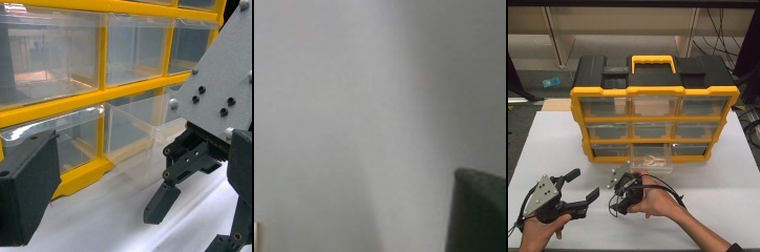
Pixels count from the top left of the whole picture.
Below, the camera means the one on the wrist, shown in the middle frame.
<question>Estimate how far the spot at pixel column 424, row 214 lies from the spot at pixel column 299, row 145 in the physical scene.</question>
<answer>37 millimetres</answer>
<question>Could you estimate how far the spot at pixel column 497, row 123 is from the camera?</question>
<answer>155 millimetres</answer>
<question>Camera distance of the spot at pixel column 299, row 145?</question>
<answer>142 millimetres</answer>
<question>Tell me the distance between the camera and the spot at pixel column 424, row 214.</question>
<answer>142 millimetres</answer>
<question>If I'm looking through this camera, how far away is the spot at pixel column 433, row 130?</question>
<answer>151 millimetres</answer>
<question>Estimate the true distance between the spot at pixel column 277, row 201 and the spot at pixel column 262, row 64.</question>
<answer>39 millimetres</answer>
